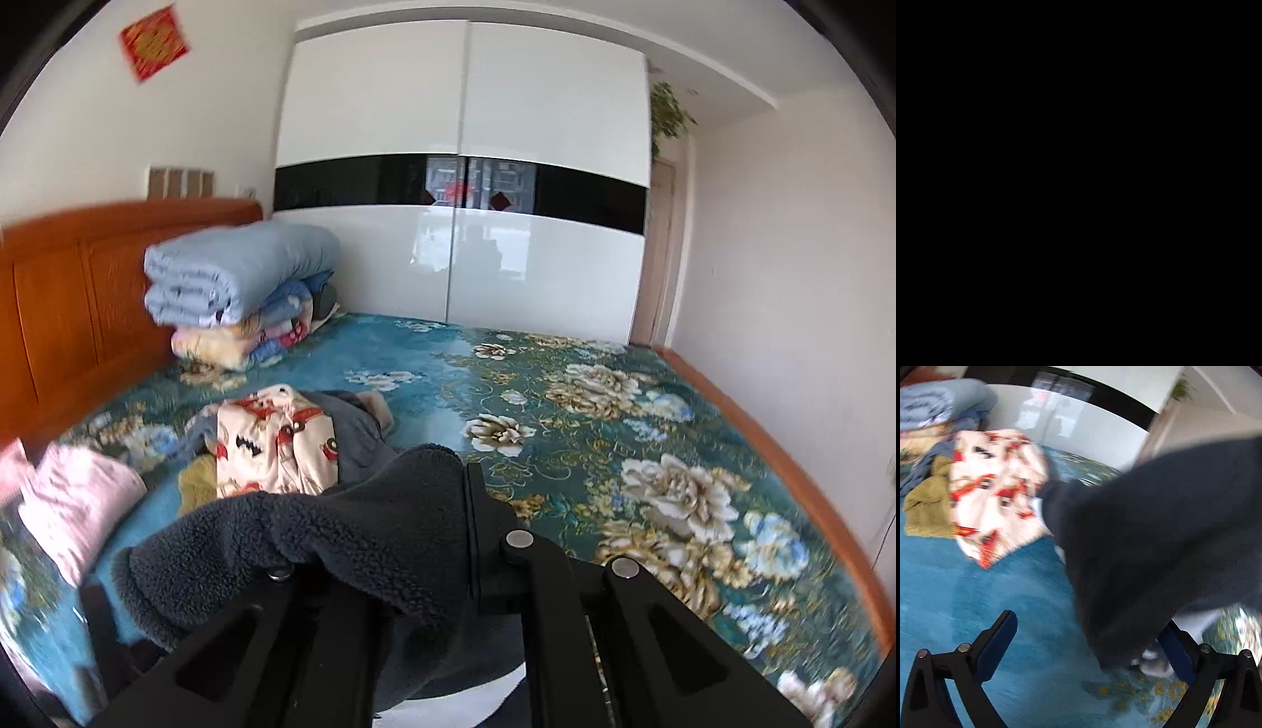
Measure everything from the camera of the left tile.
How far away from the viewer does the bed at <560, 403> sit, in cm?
Approximately 88.9 cm
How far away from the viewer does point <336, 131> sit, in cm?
Approximately 143.5 cm
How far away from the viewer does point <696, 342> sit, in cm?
Approximately 246.3 cm
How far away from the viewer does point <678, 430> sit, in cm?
Approximately 77.6 cm
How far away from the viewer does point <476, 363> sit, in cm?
Approximately 112.0 cm
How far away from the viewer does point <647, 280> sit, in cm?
Approximately 294.8 cm
